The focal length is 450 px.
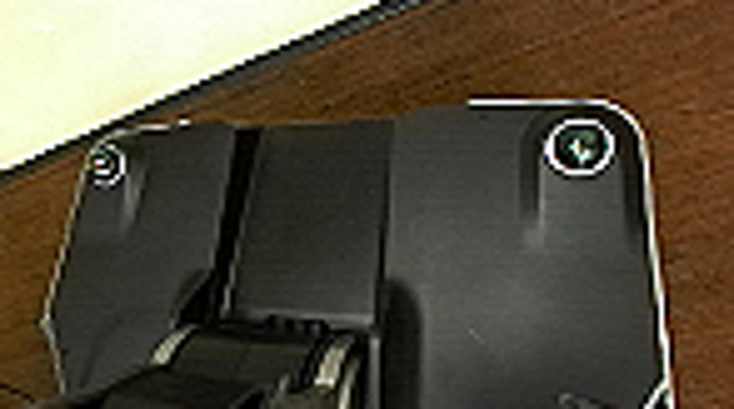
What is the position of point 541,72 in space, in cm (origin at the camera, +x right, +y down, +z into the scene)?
(26.8, -20.4, 70.1)

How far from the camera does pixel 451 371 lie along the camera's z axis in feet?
1.284

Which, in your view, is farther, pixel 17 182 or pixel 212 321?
pixel 17 182

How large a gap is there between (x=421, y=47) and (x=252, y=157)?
37.4 cm

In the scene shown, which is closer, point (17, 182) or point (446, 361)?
point (446, 361)

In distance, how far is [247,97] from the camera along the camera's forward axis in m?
0.842

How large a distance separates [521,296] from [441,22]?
0.525 metres

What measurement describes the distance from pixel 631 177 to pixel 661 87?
0.338m

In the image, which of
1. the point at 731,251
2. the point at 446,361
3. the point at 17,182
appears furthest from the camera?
the point at 17,182

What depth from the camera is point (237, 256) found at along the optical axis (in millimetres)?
508

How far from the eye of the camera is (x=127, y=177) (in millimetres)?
546

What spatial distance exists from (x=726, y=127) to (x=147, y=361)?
77.2 centimetres

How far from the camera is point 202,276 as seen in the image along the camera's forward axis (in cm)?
48.2

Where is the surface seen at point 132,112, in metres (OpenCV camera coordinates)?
(-0.470, -0.186, 0.890)

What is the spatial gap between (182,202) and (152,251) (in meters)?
0.066

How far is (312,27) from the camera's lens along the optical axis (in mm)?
798

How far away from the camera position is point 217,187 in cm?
51.2

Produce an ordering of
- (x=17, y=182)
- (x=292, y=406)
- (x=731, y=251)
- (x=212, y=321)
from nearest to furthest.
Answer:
1. (x=292, y=406)
2. (x=212, y=321)
3. (x=731, y=251)
4. (x=17, y=182)

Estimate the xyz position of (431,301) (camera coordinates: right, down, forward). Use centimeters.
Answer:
(5.9, 8.9, 41.3)

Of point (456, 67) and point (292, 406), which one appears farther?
point (456, 67)

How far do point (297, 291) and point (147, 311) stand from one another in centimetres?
16.9

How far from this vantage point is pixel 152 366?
1.153ft

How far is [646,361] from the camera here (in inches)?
14.63
